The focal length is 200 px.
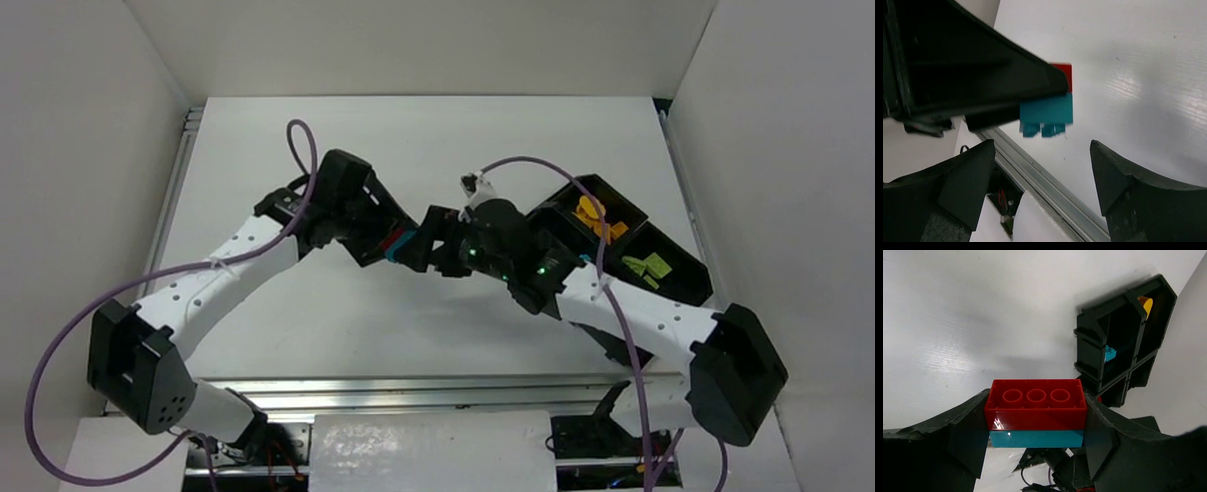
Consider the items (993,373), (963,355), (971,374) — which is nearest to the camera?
(963,355)

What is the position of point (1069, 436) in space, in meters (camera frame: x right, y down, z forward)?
(0.017, 0.043, 0.134)

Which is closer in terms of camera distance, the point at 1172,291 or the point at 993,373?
the point at 993,373

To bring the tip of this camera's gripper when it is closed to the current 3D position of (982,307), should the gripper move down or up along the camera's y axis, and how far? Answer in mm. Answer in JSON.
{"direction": "up", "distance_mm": 106}

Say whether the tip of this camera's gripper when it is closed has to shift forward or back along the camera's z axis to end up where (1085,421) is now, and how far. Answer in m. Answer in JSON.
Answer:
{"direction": "back", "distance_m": 0.024}

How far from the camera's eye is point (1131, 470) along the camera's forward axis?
2.44 inches

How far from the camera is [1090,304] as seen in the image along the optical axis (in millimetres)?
395

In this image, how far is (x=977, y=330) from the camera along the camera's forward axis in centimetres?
28.1

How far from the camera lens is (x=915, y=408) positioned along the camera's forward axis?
28.3 cm

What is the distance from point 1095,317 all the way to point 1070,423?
27.5 centimetres

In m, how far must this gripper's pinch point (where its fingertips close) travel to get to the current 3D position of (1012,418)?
0.032

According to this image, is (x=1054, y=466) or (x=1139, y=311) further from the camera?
(x=1054, y=466)

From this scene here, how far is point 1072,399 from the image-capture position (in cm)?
13.8

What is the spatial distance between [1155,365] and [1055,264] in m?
0.554

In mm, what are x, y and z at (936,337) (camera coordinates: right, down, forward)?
(-139, -45, 252)

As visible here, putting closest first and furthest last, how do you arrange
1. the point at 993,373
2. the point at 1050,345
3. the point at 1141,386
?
1. the point at 993,373
2. the point at 1050,345
3. the point at 1141,386

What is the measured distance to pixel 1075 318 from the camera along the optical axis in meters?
0.388

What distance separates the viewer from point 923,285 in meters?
0.217

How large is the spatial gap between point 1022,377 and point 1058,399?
0.254 metres

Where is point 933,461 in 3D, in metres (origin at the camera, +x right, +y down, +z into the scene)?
(-0.039, 0.031, 0.069)

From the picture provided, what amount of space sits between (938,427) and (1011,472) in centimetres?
53.1

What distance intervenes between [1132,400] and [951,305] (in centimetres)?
67.9

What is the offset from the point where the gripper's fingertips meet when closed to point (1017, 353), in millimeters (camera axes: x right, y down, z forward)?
(-42, -50, 196)

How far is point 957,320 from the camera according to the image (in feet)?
0.845

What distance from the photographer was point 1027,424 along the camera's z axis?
127 mm

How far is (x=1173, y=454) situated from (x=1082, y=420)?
0.081 meters

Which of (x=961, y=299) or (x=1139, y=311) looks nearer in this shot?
(x=961, y=299)
